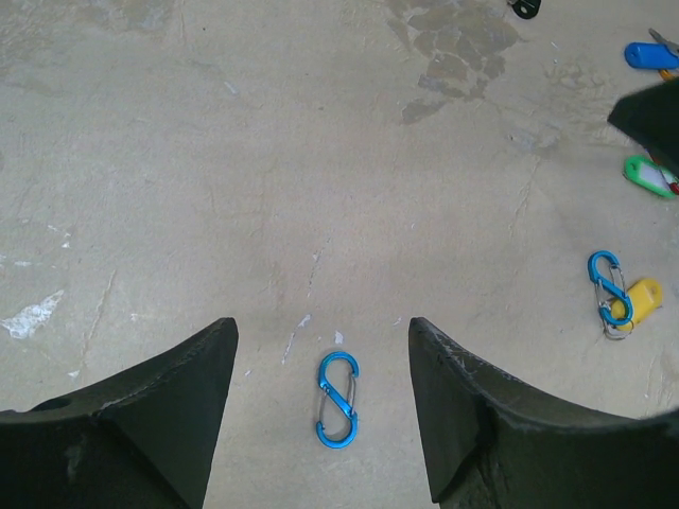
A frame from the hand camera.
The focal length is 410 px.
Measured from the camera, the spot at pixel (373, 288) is ten inches away.
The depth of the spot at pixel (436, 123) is eleven inches.
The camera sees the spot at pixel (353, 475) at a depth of nine inches.
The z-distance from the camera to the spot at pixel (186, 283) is nine inches.
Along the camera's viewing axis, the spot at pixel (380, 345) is ten inches out.
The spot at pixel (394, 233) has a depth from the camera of ten inches.
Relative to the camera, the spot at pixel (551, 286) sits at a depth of eleven inches.
